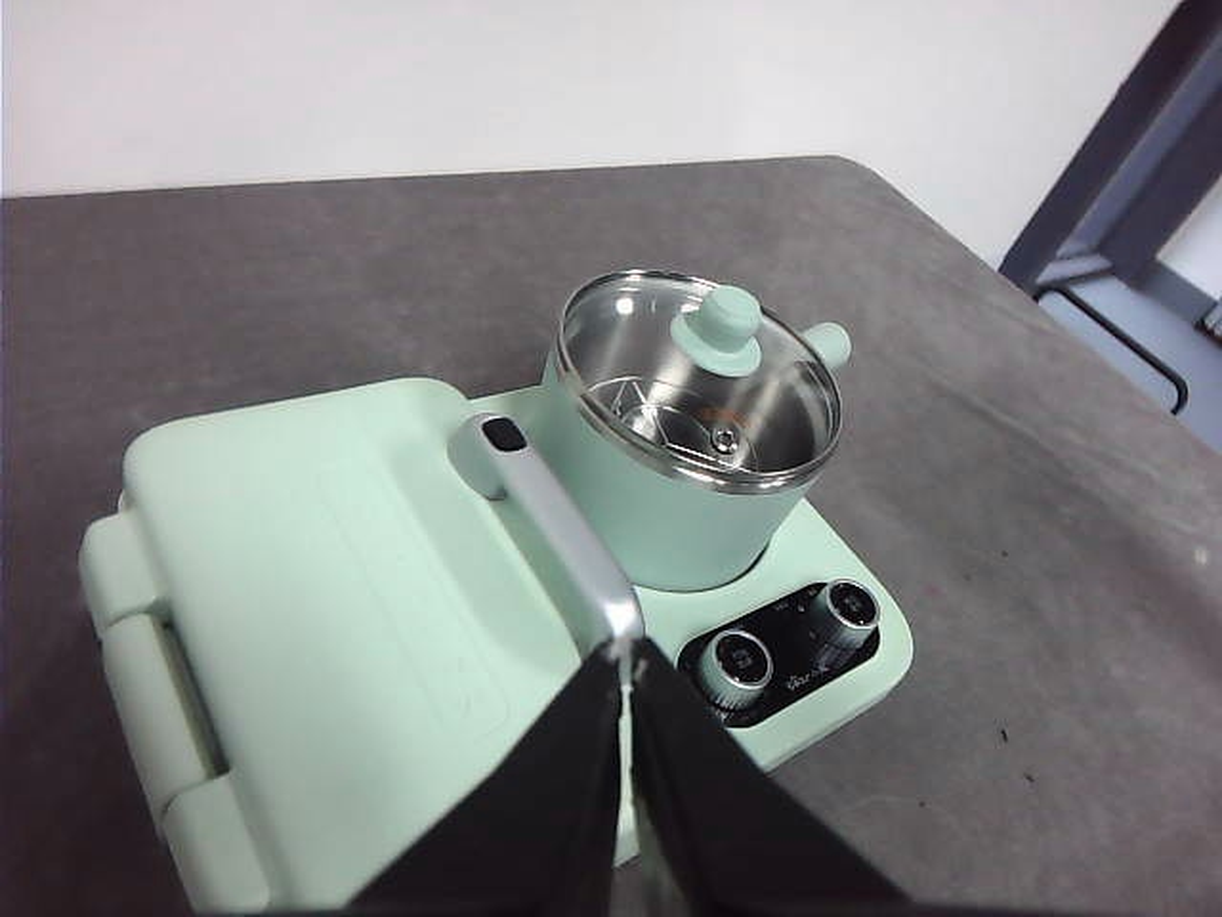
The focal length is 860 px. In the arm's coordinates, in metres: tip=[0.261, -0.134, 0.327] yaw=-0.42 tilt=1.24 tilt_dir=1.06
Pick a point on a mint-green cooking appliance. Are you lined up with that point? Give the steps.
Mint-green cooking appliance: at (337, 631)
Going straight down, the gripper lands: below the image
Error right in the image ≈ -0.071 m
Error up in the image ≈ 0.148 m
Image right, in the arm's axes = (cos(yaw), sin(yaw)) = (cos(-0.42), sin(-0.42)) = (0.913, -0.408)
Image up, in the arm's axes = (-sin(yaw), cos(yaw)) = (0.408, 0.913)
Move = error right × image right + error up × image up = -0.071 × (0.913, -0.408) + 0.148 × (0.408, 0.913) = (-0.004, 0.164) m
New position = tip + move = (0.261, -0.134) + (-0.004, 0.164) = (0.257, 0.030) m
Distance to move = √((-0.004)² + 0.164²) = 0.164 m
Lined up (within 0.02 m)? 0.164 ≥ 0.02, so no
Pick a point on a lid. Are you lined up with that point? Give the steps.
Lid: at (680, 371)
Going straight down, the gripper lands: below the image
Error right in the image ≈ 0.062 m
Error up in the image ≈ 0.295 m
Image right, in the arm's axes = (cos(yaw), sin(yaw)) = (cos(-0.42), sin(-0.42)) = (0.913, -0.408)
Image up, in the arm's axes = (-sin(yaw), cos(yaw)) = (0.408, 0.913)
Move = error right × image right + error up × image up = 0.062 × (0.913, -0.408) + 0.295 × (0.408, 0.913) = (0.177, 0.244) m
New position = tip + move = (0.261, -0.134) + (0.177, 0.244) = (0.438, 0.110) m
Distance to move = √(0.177² + 0.244²) = 0.301 m
Lined up (within 0.02 m)? 0.301 ≥ 0.02, so no
